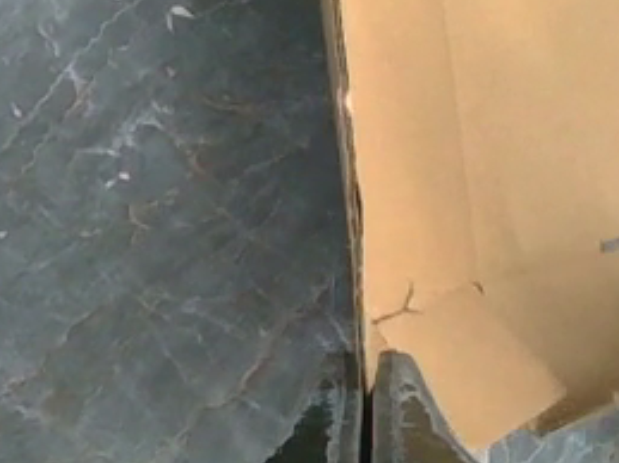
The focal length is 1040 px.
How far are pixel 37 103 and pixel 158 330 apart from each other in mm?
92

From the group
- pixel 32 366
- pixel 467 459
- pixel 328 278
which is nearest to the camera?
pixel 467 459

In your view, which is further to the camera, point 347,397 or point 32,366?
point 32,366

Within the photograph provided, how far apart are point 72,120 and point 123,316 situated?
0.074 m

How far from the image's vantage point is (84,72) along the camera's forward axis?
384 mm

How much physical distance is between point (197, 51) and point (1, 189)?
0.301 ft

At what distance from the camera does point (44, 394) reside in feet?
1.135

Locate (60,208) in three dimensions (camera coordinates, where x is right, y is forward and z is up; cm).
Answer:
(-8.6, 36.7, 0.8)

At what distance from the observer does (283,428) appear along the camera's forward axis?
366 mm

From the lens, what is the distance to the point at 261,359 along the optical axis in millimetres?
371

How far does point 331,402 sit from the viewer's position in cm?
11.9

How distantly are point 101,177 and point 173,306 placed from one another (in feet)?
0.174

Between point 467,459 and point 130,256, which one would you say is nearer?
point 467,459

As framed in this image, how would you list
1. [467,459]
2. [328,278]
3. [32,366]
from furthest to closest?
[328,278]
[32,366]
[467,459]

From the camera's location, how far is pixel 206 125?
392 millimetres

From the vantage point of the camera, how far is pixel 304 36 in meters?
0.418

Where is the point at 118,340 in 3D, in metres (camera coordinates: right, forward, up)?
(-0.065, 0.358, -0.037)

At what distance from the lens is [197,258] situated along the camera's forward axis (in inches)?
14.79

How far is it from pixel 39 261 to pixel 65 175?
0.033 metres

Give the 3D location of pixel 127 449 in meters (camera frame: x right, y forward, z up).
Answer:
(-0.060, 0.348, -0.073)

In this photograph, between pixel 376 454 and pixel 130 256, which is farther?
pixel 130 256

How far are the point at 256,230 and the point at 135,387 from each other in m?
0.073

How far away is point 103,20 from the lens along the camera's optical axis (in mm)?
393
